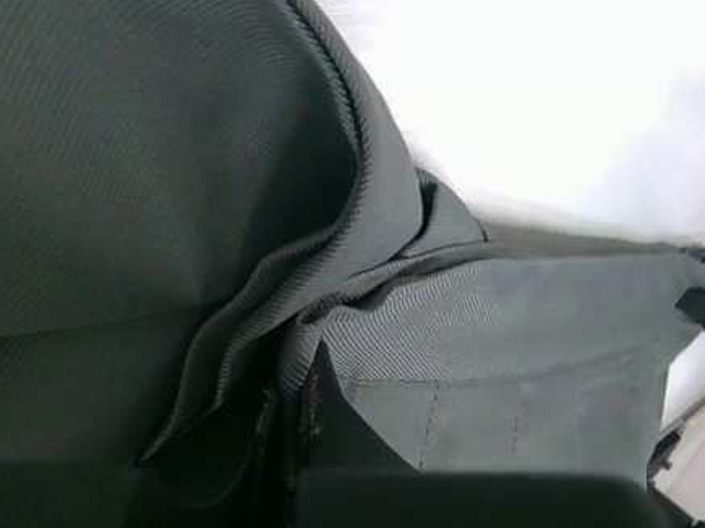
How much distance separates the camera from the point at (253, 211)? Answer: The depth is 12.6 cm.
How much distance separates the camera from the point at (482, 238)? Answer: The depth is 20.4 cm.
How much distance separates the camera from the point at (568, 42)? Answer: The depth is 18.0 cm.
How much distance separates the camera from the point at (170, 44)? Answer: The depth is 10.3 cm.
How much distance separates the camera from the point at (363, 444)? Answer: The depth is 8.6 cm.
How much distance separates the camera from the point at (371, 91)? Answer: The depth is 12.7 cm.
